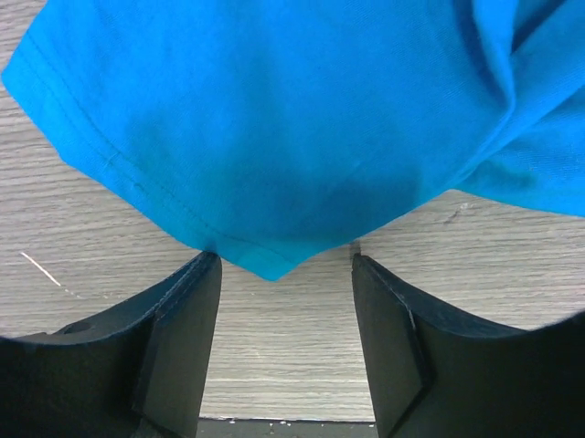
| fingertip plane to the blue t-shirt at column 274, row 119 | 0.021m. |
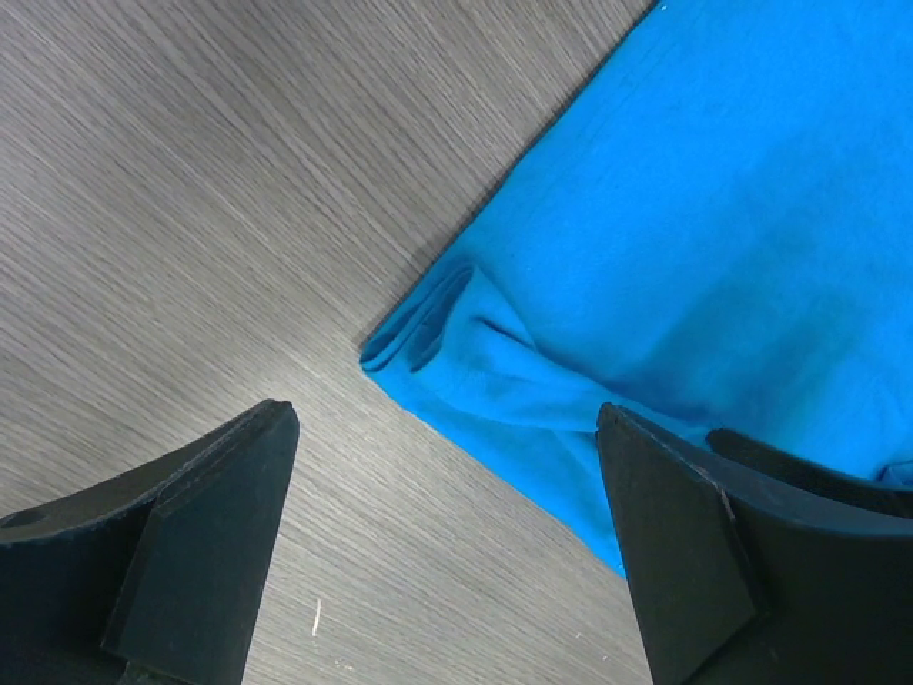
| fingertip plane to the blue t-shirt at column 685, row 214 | 0.144m. |
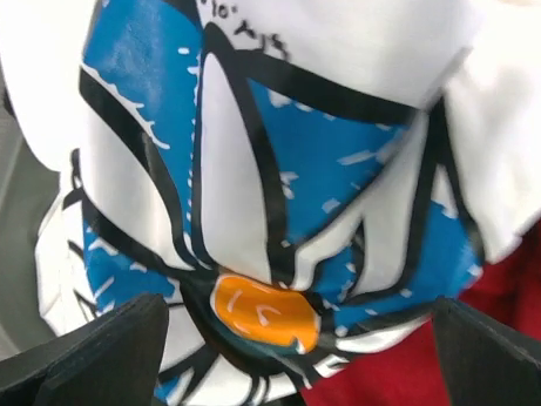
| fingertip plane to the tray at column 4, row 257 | 0.066m. |
